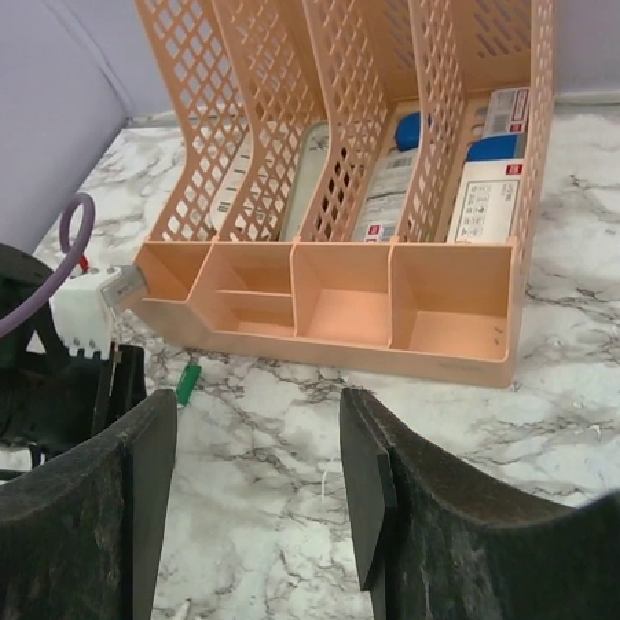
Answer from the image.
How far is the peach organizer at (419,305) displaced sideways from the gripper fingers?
right: 0.122 m
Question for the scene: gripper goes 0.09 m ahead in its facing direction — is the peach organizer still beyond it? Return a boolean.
true
